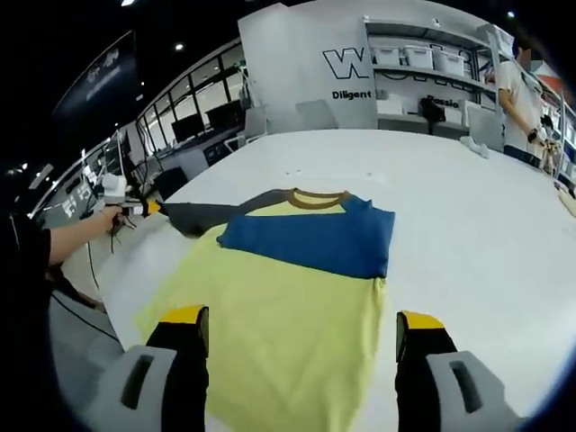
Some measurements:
Judging by eye, the shirt at (288, 306) is twenty-two centimetres from the camera.
The point at (445, 281) appears at a camera distance of nineteen centimetres.
From the point at (154, 126) to the shirt at (288, 306) it is six hundred thirty-eight centimetres.
The point at (177, 134) and the point at (258, 102) are one hundred twenty-six centimetres apart.
Of the point at (154, 126) and the point at (190, 166), the more remote from the camera is the point at (154, 126).
